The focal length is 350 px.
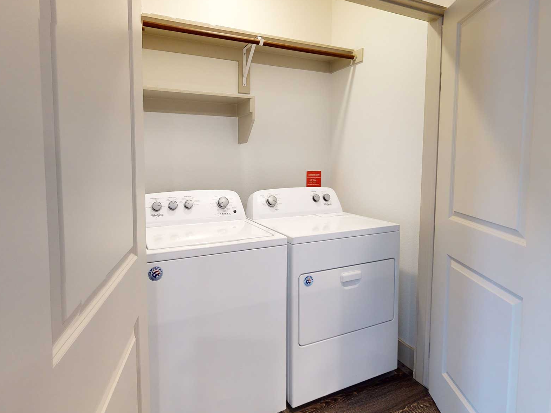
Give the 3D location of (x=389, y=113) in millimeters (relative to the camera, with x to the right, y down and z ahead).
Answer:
(684, -557, 2039)

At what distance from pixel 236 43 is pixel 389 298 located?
172 centimetres

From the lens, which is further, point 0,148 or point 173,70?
point 173,70

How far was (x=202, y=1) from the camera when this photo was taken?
2.10 meters

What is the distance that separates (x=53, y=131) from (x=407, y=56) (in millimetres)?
1966

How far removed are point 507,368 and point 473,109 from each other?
91cm

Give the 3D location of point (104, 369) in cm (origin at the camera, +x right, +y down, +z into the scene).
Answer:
(-26, 25, 53)

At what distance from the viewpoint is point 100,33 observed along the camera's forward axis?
493 mm

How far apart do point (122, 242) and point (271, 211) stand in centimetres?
144

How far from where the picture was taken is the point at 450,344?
58.0 inches

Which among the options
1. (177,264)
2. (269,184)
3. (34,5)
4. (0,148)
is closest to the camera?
(0,148)

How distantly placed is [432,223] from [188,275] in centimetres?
115

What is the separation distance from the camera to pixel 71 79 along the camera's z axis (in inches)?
15.6

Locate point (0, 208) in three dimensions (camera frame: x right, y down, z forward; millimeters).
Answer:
(-195, 1, 250)

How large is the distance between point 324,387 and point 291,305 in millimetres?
468

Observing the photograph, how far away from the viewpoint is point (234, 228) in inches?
68.9

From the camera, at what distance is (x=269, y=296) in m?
1.53

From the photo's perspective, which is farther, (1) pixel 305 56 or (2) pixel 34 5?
(1) pixel 305 56

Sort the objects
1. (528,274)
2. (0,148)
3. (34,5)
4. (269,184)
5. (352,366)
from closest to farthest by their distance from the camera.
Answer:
(0,148)
(34,5)
(528,274)
(352,366)
(269,184)

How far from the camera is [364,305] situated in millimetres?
1749

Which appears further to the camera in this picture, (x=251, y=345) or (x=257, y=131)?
(x=257, y=131)

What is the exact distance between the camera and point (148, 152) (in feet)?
6.80

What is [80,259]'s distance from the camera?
421 millimetres
